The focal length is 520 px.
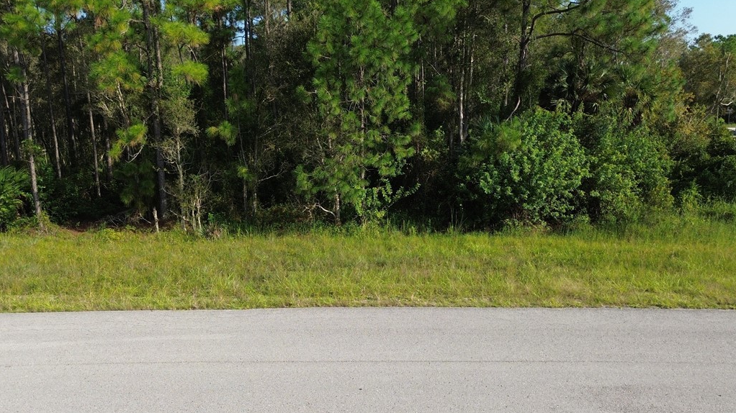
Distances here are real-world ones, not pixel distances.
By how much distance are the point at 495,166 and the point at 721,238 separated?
458 cm

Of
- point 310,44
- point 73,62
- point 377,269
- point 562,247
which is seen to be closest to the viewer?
point 377,269

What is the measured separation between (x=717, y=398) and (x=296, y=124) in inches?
397

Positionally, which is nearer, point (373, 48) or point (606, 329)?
point (606, 329)

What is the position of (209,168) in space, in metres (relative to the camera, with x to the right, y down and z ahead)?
(-4.16, -0.99, 13.78)

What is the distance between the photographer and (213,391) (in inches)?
155

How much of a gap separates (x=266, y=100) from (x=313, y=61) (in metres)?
2.01

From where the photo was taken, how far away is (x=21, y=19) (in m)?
12.5

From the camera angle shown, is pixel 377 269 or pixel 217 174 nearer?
pixel 377 269

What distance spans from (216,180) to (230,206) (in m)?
0.78

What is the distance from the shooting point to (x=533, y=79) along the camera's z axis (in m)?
14.1

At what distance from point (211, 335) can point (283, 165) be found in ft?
28.2

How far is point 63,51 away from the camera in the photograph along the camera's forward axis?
59.8 ft

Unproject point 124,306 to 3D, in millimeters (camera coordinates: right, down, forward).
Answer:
(-2759, 1141, 5990)

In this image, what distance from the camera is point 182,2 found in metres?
11.9

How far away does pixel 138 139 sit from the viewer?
40.3 feet

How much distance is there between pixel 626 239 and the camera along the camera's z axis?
10.2m

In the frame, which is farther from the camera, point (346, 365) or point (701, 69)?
point (701, 69)

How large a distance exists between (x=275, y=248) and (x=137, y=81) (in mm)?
5830

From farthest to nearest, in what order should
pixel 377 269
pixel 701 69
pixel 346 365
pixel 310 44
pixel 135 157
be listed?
1. pixel 701 69
2. pixel 135 157
3. pixel 310 44
4. pixel 377 269
5. pixel 346 365

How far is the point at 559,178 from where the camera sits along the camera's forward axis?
456 inches

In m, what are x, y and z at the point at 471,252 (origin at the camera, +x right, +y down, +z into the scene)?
(1.76, 0.79, 8.87)

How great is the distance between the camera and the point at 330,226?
12.3 metres
